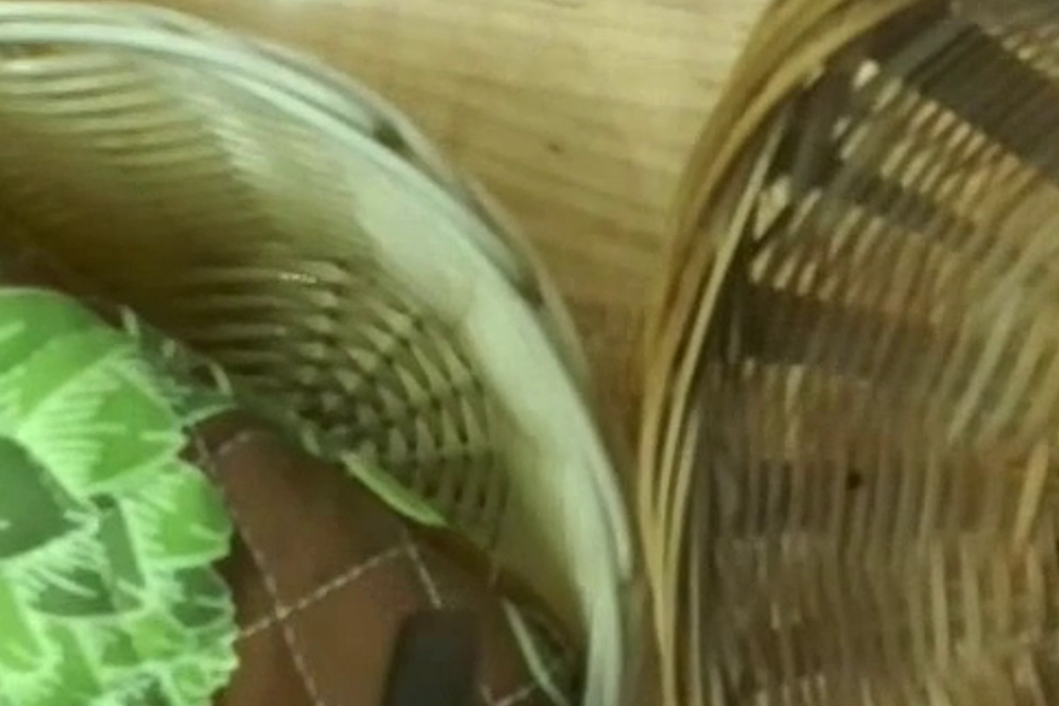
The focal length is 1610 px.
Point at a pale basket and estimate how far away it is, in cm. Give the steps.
Location: (277, 213)
Endpoints: (41, 0), (628, 703)
Apparent span = sqrt((628 - 41)^2 + (703 - 0)^2) = 916 px
True span ≈ 13.2 cm
Depth = focal length * true span / apparent span = 1610 * 13.2 / 916 = 23.2 cm
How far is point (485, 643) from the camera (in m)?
0.216
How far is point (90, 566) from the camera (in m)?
0.220
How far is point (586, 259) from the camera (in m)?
0.253
